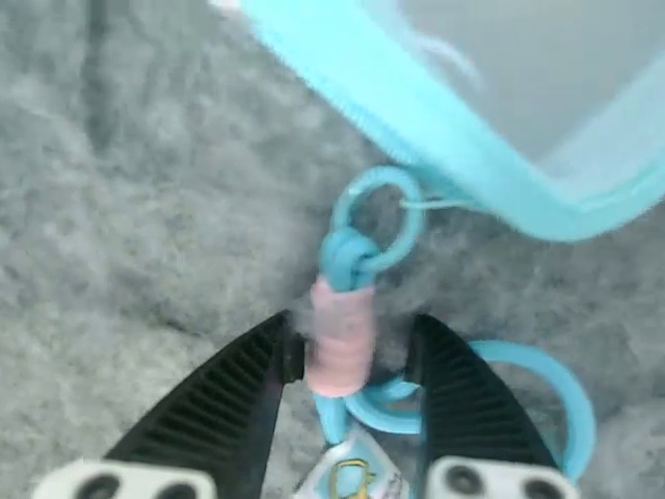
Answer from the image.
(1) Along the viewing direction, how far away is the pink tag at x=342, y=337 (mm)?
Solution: 112 mm
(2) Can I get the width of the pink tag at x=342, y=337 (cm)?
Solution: 1.6 cm
